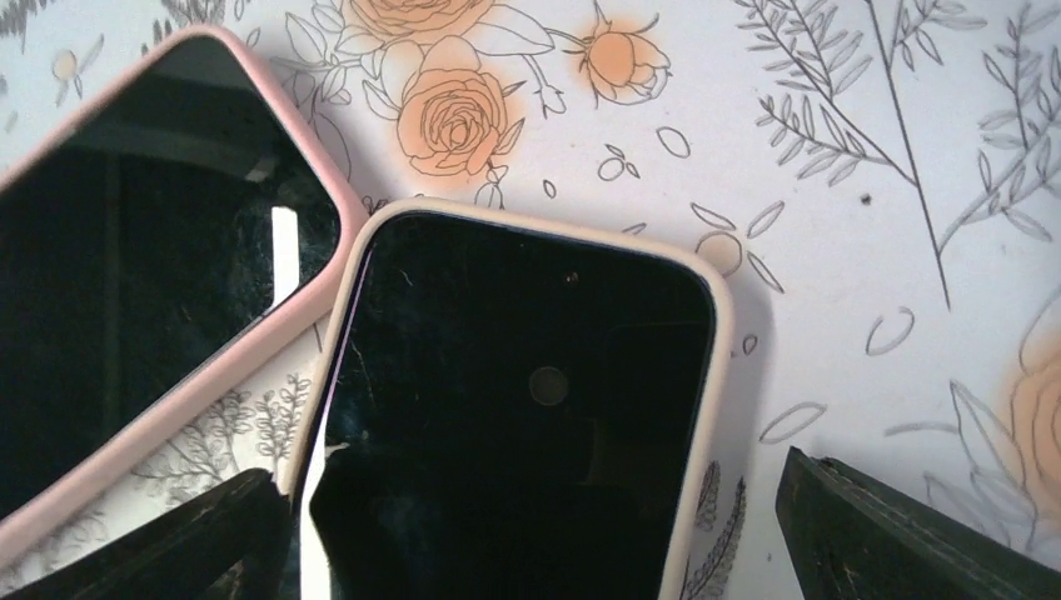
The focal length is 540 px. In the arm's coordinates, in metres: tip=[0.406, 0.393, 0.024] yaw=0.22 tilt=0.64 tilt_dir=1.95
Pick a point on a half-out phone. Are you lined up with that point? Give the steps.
Half-out phone: pixel (513, 403)
Spot straight below the gripper: (544, 494)
Error right in the picture: about -0.006 m
Error up in the picture: about 0.017 m
Picture right, in the arm's axes = (cos(yaw), sin(yaw)) = (cos(0.22), sin(0.22)) = (0.976, 0.218)
Picture up, in the arm's axes = (-sin(yaw), cos(yaw)) = (-0.218, 0.976)
Move = error right * picture right + error up * picture up = -0.006 * (0.976, 0.218) + 0.017 * (-0.218, 0.976) = (-0.010, 0.015) m
Goal = tip + move = (0.406, 0.393) + (-0.010, 0.015) = (0.396, 0.408) m
Length of the move = sqrt((-0.010)^2 + 0.015^2) = 0.018 m
Lined up (within 0.02 m)? 0.018 < 0.02, so yes
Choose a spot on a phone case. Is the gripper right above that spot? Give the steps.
Phone case: pixel (244, 355)
Spot straight below the gripper: (544, 494)
Error right in the picture: about -0.064 m
Error up in the picture: about 0.026 m
Picture right, in the arm's axes = (cos(yaw), sin(yaw)) = (cos(0.22), sin(0.22)) = (0.976, 0.218)
Picture up, in the arm's axes = (-sin(yaw), cos(yaw)) = (-0.218, 0.976)
Move = error right * picture right + error up * picture up = -0.064 * (0.976, 0.218) + 0.026 * (-0.218, 0.976) = (-0.068, 0.011) m
Goal = tip + move = (0.406, 0.393) + (-0.068, 0.011) = (0.338, 0.404) m
Length of the move = sqrt((-0.068)^2 + 0.011^2) = 0.069 m
Lined up (within 0.02 m)? 0.069 >= 0.02, so no
